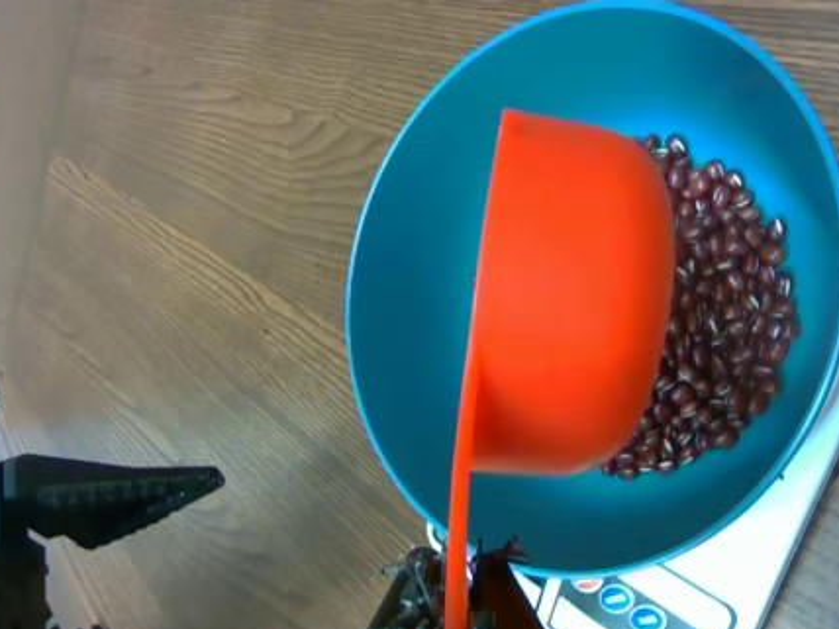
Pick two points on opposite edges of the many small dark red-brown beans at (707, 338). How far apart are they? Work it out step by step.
Real span ≈ 9.8 cm
Edges: (692, 462), (729, 168)
Span in the image = √((729 − 692)² + (462 − 168)²) = 296 px
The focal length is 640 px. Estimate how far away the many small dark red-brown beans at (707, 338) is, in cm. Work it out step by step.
Depth = focal length × real span / span in the image = 640 × 9.8 / 296 = 21.2 cm
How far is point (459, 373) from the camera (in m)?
0.260
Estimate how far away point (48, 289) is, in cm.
72.3
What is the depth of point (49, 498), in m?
0.259
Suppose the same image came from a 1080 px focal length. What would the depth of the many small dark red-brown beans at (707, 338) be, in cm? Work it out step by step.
Depth = focal length × real span / span in the image = 1080 × 9.8 / 296 = 35.8 cm
